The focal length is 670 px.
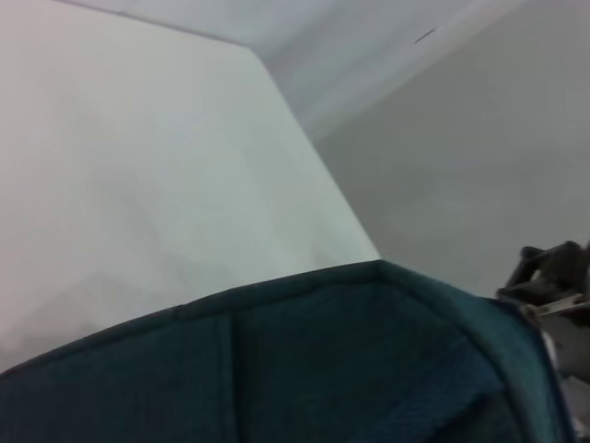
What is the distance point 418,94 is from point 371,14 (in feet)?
1.966

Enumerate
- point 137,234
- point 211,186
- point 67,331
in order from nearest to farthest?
point 67,331 < point 137,234 < point 211,186

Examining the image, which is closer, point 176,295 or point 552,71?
point 176,295

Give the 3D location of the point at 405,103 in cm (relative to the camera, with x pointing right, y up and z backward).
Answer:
(24.2, 25.9, -147.5)

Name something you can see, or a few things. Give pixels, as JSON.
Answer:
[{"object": "bag", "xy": [342, 410]}]

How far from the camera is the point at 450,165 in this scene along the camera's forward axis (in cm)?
148.2

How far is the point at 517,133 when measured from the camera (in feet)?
4.691

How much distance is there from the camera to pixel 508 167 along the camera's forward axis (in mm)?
1450

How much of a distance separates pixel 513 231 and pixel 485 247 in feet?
0.229

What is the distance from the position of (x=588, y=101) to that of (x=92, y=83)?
118.1 cm

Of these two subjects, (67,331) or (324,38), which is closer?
(67,331)

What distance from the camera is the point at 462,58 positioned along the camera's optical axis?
1423 millimetres

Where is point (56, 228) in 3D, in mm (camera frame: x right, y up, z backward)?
(-131, -4, -370)

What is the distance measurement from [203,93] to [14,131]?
25.5cm

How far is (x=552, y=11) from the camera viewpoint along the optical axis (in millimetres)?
1360

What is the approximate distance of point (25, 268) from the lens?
1.110ft

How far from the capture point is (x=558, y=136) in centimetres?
141.0

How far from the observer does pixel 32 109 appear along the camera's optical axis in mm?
405
